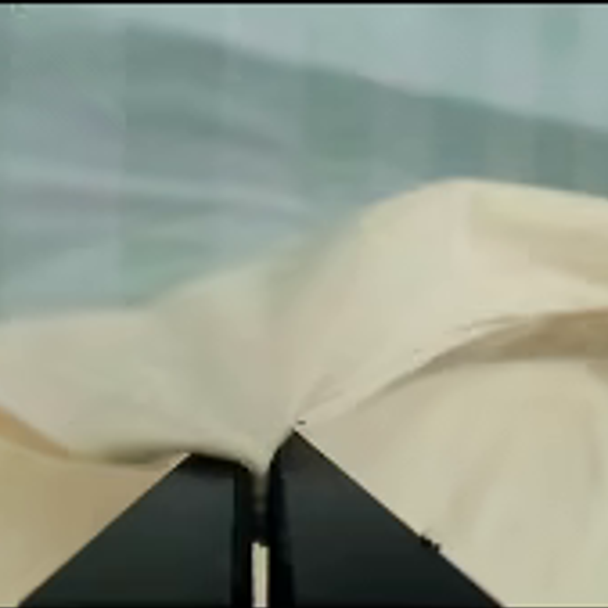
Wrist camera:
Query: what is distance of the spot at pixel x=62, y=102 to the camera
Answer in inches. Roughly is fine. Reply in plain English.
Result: It's roughly 11 inches from the lens.
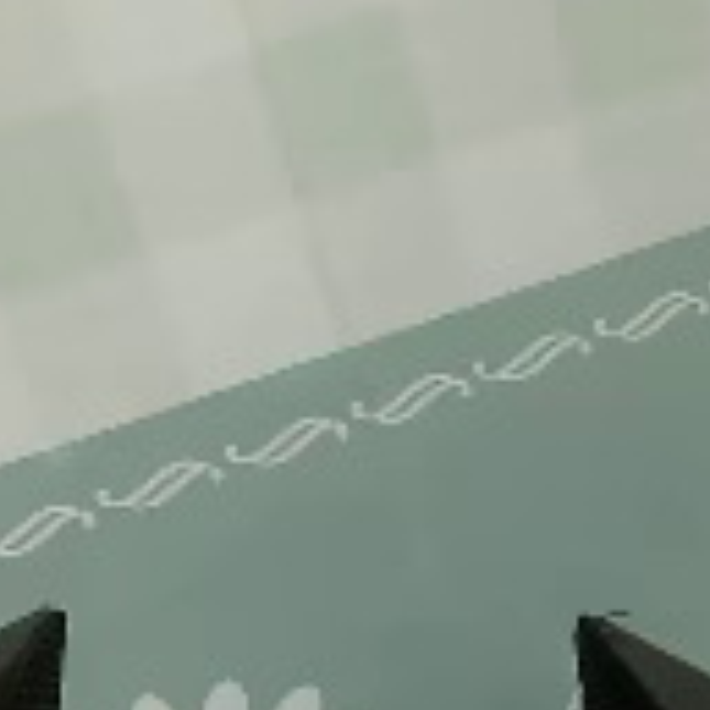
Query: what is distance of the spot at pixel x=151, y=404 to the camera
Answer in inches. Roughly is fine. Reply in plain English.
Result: It's roughly 13 inches from the lens.
